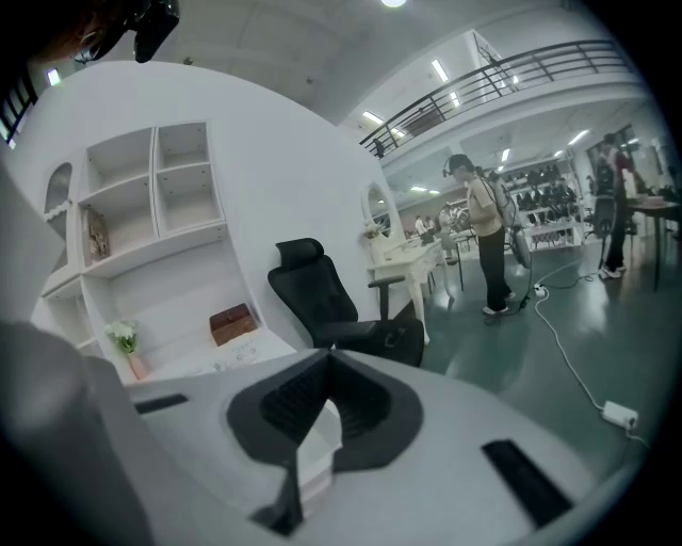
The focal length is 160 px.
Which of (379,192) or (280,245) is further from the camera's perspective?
(379,192)

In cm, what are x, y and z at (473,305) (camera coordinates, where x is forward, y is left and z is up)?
(145.3, -151.2, -37.1)

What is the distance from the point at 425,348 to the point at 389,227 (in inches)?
53.68

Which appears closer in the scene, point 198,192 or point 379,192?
point 198,192

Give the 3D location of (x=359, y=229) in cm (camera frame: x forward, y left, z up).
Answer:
(145.6, -20.9, 39.1)

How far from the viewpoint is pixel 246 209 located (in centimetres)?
83.1

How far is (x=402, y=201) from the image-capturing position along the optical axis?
4.371 meters

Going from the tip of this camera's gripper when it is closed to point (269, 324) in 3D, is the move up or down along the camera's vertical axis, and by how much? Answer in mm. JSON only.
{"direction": "down", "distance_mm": 248}

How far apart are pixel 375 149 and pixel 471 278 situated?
12.534 ft

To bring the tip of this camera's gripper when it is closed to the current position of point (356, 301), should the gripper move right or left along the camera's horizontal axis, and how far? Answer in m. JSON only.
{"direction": "right", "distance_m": 0.168}

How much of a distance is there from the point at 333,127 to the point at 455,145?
8.703 ft

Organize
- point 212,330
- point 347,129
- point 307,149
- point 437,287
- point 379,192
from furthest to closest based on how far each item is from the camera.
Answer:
point 347,129 → point 437,287 → point 379,192 → point 307,149 → point 212,330

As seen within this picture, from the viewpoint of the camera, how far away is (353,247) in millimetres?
1370

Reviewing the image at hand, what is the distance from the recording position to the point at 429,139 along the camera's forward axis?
2.506m

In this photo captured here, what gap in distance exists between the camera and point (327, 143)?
133.2 centimetres

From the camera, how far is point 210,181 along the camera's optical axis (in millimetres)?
633

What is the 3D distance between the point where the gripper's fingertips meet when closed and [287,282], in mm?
791

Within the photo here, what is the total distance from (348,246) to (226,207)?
0.947 m

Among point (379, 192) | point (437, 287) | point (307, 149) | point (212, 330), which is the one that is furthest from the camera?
point (437, 287)

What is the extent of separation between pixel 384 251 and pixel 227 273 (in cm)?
123.2

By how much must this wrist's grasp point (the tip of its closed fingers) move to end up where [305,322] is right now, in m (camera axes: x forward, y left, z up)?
(0.702, 0.158, -0.210)

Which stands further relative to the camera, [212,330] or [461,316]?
[461,316]

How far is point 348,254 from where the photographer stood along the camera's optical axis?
1330 millimetres

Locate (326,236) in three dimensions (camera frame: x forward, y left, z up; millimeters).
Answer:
(1197, 79, 271)

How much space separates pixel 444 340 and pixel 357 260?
1.054 meters

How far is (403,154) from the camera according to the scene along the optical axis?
307.2cm

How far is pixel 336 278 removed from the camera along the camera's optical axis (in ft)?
3.611
